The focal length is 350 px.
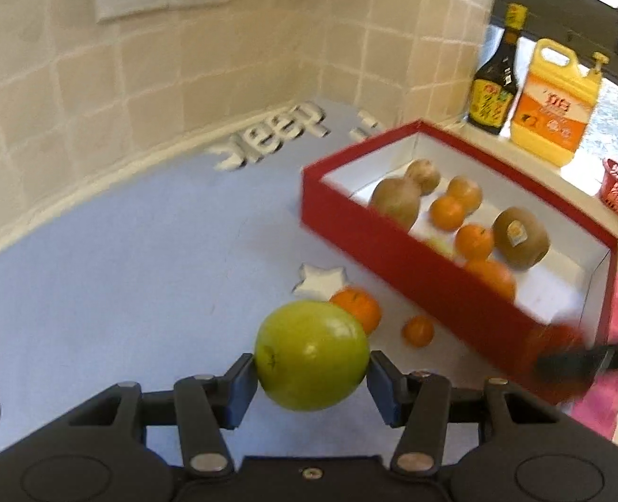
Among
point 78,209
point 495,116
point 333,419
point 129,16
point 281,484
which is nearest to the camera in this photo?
point 281,484

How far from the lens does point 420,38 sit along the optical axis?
37.7cm

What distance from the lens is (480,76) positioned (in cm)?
54.5

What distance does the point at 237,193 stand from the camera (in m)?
0.39

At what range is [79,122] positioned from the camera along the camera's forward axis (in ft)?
1.01

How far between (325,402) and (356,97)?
1.513 feet

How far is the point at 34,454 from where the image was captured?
0.05 m

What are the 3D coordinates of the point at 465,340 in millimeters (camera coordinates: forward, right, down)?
(269, 132, 74)

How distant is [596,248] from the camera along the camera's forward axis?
31.9 centimetres

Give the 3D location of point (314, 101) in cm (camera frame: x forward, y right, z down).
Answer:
(50.0, 0.8, -22.6)

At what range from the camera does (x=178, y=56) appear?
0.36 meters

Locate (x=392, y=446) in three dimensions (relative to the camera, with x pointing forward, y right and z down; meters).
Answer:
(0.202, 0.055, 0.128)

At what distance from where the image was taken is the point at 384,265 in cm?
30.3

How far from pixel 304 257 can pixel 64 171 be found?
289 mm

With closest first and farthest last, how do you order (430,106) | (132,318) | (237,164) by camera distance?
(132,318) → (237,164) → (430,106)

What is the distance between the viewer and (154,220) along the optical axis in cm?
34.2

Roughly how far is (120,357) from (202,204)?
0.627 ft

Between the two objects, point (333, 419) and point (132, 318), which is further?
point (132, 318)

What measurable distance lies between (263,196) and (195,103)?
0.17m

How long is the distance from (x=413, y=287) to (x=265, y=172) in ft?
0.76

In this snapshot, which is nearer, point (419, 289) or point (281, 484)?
point (281, 484)

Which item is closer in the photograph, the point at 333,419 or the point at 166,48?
the point at 333,419

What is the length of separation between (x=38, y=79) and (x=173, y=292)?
10.38 inches
